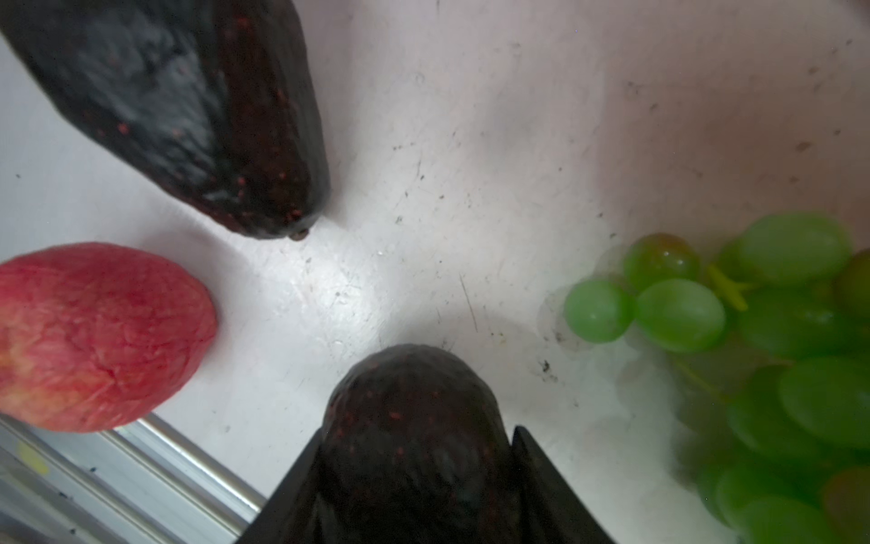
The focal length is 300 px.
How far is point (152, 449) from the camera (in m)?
0.14
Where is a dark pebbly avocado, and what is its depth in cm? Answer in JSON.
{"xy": [421, 480], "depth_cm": 6.6}
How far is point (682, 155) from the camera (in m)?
0.10
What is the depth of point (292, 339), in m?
0.12
